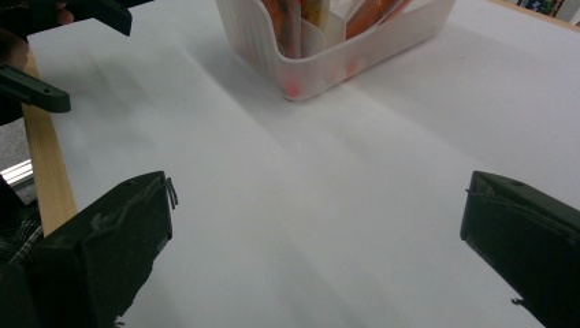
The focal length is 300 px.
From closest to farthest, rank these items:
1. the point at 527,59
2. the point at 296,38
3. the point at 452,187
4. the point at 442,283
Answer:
the point at 442,283
the point at 452,187
the point at 296,38
the point at 527,59

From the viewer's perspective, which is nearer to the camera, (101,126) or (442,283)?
(442,283)

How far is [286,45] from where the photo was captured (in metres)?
0.25

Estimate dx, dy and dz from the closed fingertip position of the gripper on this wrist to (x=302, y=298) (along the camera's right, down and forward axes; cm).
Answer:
(-0.1, 7.2, 6.1)

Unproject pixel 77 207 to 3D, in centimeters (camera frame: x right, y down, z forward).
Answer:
(-15.7, 3.2, 21.8)

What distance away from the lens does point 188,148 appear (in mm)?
248

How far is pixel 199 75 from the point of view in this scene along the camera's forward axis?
0.31 meters

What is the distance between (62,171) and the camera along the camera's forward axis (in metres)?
0.24

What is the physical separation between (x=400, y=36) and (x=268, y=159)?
0.18m

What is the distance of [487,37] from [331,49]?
0.21 m

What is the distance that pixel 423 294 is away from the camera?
170 mm

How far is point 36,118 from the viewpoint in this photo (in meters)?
0.28

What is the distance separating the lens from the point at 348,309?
0.17 metres

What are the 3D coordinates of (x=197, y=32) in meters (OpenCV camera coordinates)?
(-0.112, -0.160, 0.361)

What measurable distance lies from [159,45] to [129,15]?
0.10 meters

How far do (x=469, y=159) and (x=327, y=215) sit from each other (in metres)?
0.12

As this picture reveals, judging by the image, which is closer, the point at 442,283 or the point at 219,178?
the point at 442,283

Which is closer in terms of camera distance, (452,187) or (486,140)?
(452,187)

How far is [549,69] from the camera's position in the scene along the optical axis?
0.29 metres

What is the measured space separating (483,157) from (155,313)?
251 mm

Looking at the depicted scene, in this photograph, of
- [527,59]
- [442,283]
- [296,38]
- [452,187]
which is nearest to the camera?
[442,283]

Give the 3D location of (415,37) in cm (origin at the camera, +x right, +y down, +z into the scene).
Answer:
(12.9, -12.9, 30.3)

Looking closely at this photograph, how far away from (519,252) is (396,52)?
0.897 feet

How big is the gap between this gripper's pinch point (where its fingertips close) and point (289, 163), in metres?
0.12

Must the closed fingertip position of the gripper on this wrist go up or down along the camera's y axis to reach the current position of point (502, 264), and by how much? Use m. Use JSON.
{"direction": "down", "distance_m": 0.019}

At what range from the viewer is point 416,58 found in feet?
1.00

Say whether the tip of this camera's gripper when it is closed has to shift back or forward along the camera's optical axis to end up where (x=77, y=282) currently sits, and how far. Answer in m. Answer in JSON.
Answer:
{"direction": "back", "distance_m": 0.059}
